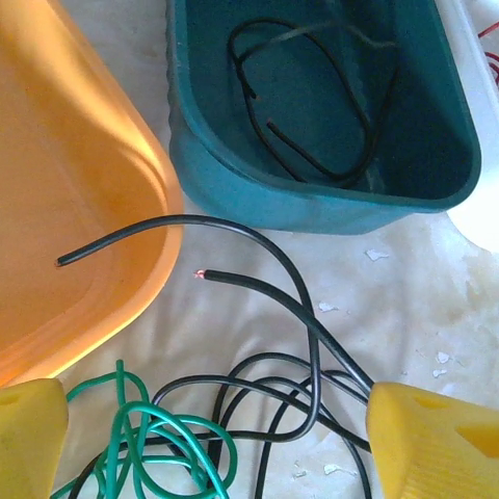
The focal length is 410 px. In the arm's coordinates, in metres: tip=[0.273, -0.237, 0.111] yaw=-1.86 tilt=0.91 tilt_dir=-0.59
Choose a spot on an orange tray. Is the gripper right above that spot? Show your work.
Orange tray: pixel (23, 156)
Going straight down, the gripper lands at: (158, 409)
Gap right in the picture ≈ -0.066 m
Gap up in the picture ≈ 0.113 m
Picture right, in the arm's axes = (cos(yaw), sin(yaw)) = (cos(-1.86), sin(-1.86)) = (-0.285, -0.958)
Picture up, in the arm's axes = (-sin(yaw), cos(yaw)) = (0.958, -0.285)
Move = gap right × picture right + gap up × picture up = -0.066 × (-0.285, -0.958) + 0.113 × (0.958, -0.285) = (0.127, 0.031) m
New position = tip + move = (0.273, -0.237) + (0.127, 0.031) = (0.400, -0.206) m
Length of the move = √(0.127² + 0.031²) = 0.131 m
Lined up (within 0.02 m)? 0.131 ≥ 0.02, so no
